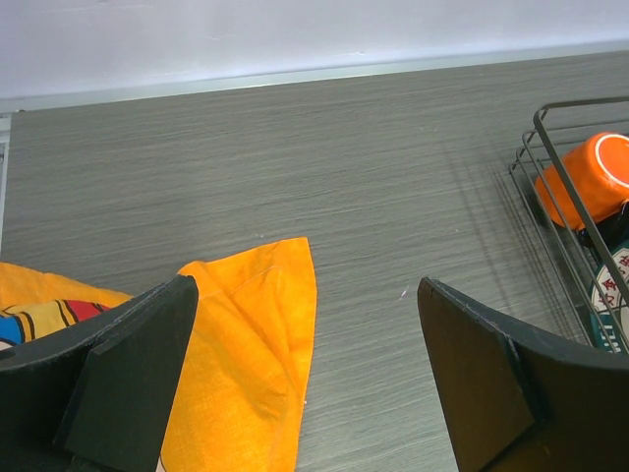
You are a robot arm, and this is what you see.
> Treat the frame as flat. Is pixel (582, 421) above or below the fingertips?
In the frame, pixel (582, 421) is below the fingertips.
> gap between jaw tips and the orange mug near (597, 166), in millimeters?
Something like 404 mm.
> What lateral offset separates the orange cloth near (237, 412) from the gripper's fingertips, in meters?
Around 0.054 m to the left.
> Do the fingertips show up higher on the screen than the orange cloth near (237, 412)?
Yes.
